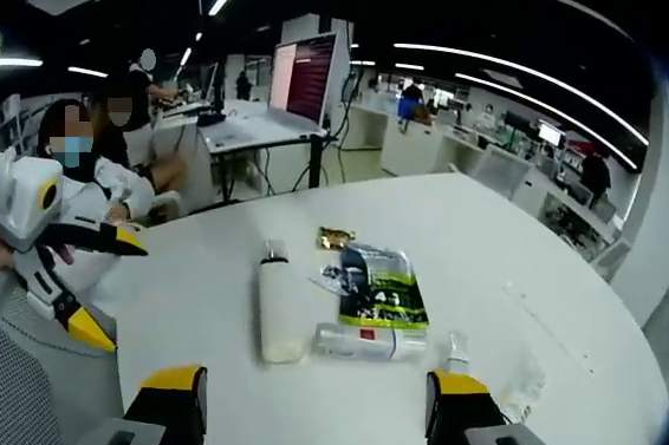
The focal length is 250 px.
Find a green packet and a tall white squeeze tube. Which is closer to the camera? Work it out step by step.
Green packet: at (380, 280), depth ≈ 34.0 cm
Tall white squeeze tube: at (283, 346), depth ≈ 22.2 cm
Depths: 22.2 < 34.0
Closer to the camera: tall white squeeze tube
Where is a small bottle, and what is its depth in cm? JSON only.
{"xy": [351, 342], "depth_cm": 23.6}
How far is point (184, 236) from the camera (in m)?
0.405
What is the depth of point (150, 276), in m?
0.322
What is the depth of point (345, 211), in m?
0.499
